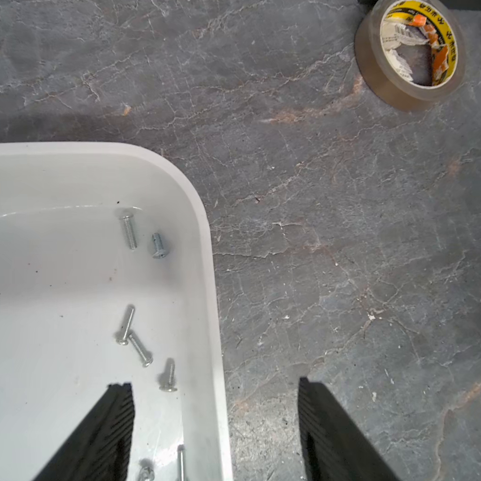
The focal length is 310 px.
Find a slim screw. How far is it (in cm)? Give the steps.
Location: (127, 216)
Endpoints: (126, 213), (131, 249)
Span in the image = sqrt((131 - 126)^2 + (249 - 213)^2) = 36 px
Actual span ≈ 2.4 cm
Distance = focal length * actual span / span in the image = 310 * 2.4 / 36 = 20.7 cm
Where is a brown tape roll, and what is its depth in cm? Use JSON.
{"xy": [407, 6], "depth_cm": 28.0}
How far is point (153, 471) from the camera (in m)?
0.197
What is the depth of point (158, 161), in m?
0.163
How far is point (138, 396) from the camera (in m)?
0.202
